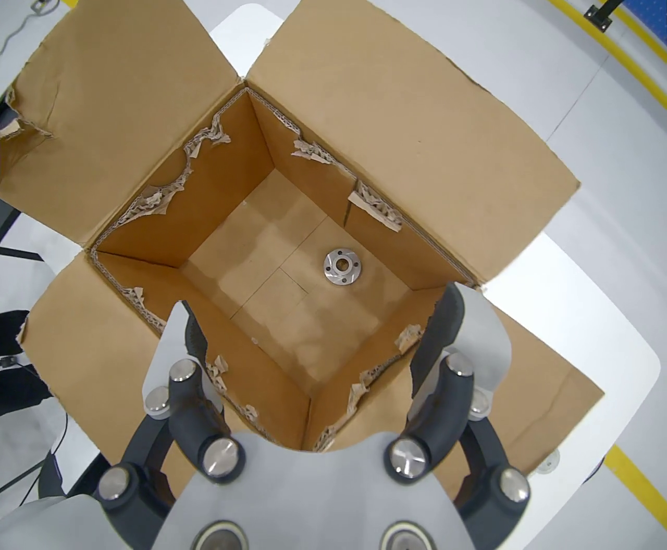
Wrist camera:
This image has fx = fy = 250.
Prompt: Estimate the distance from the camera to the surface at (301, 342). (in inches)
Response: In this image, the depth of the surface at (301, 342) is roughly 15.1 in.

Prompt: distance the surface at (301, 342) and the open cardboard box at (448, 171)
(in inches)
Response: Straight-line distance, the surface at (301, 342) to the open cardboard box at (448, 171): 11.5 in.

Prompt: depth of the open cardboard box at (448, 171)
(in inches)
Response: The scene depth at the open cardboard box at (448, 171) is 8.8 in.

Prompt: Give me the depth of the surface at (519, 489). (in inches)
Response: The surface at (519, 489) lies at roughly 2.3 in from the camera.

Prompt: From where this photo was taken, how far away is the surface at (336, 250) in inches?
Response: The camera is separated from the surface at (336, 250) by 15.2 in.

